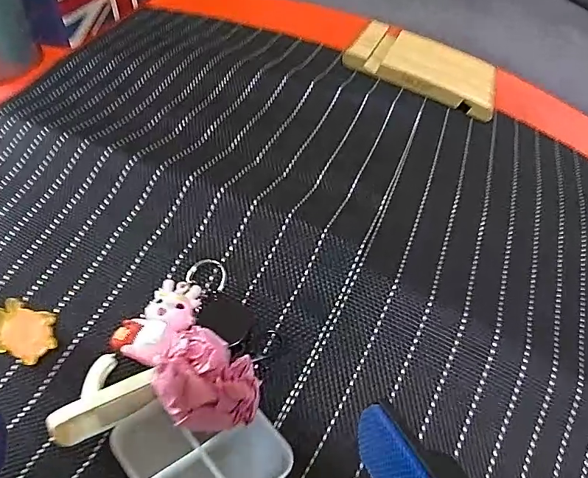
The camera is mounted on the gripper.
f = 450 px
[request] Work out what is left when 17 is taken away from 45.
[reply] 28
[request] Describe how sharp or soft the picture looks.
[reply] Slightly soft and grainy
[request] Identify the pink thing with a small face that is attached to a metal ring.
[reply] It is a keychain with a pink animal figure.
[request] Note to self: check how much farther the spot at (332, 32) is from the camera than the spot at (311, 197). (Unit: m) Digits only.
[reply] 0.14
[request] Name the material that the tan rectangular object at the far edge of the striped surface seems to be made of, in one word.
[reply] Wood
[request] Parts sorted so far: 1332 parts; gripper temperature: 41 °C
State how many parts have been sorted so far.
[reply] So far, 1332 parts have been sorted.
